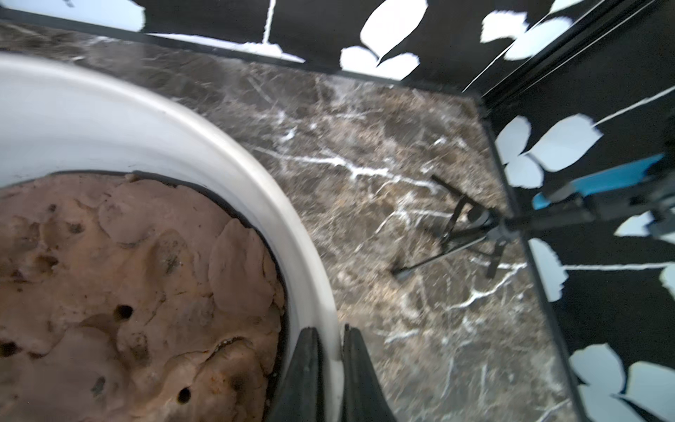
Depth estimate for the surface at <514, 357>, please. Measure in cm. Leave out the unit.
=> 32.4
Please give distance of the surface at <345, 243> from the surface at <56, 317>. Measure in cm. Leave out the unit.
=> 22.8
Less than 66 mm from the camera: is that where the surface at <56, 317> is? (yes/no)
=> no
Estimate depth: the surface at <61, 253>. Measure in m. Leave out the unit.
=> 0.124
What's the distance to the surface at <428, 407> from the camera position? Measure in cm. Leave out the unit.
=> 26.5
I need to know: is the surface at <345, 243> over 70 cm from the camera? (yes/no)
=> no
